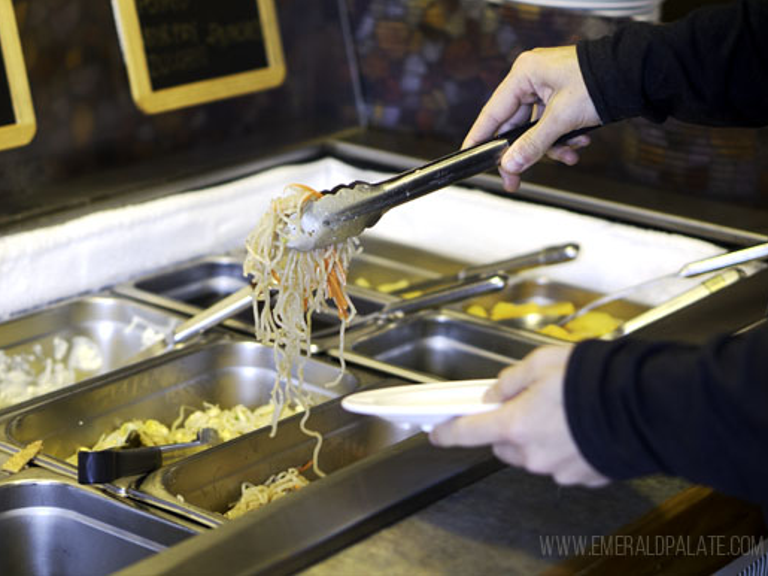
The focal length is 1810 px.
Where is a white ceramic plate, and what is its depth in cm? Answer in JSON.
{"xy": [422, 402], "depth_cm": 130.0}
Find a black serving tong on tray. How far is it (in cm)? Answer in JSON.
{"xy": [136, 457], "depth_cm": 146.4}
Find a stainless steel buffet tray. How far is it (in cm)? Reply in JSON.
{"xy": [157, 396], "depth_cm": 171.6}
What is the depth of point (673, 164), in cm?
196.5
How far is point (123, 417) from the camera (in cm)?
168.6
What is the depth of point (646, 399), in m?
1.171
